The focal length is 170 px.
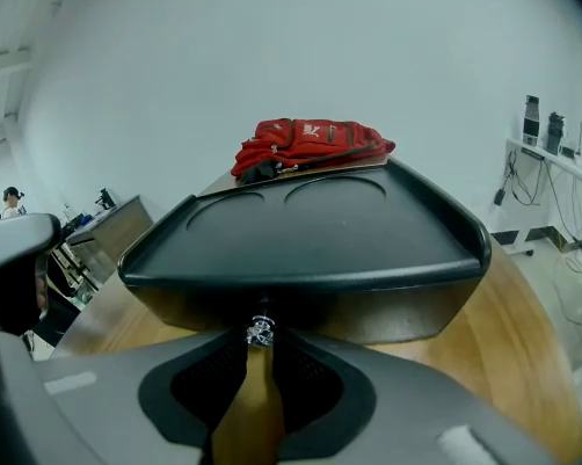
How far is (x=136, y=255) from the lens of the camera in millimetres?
113

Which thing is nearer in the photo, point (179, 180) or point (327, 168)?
point (327, 168)

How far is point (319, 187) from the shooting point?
6.47 inches

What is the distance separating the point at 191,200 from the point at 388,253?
21.3 cm

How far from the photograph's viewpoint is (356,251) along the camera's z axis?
9.1cm

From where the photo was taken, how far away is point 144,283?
0.096 metres

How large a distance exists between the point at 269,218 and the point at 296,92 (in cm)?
79.1

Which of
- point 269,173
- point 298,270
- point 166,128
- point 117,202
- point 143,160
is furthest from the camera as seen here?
point 117,202

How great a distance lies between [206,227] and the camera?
0.468ft

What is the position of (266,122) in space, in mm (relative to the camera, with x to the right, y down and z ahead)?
(-84, -426, 616)

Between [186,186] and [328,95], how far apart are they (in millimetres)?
922

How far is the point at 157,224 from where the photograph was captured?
14.2cm

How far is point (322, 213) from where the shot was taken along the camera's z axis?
4.96 inches

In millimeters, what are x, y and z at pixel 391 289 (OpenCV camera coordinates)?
(48, 26, 76)

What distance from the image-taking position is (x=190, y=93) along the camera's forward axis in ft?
2.147

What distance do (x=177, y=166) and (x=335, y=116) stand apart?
2.930 ft

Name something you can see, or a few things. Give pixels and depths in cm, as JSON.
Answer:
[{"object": "small silvery knob", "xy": [259, 332], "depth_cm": 9.4}]

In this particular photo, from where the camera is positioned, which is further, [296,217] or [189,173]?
[189,173]
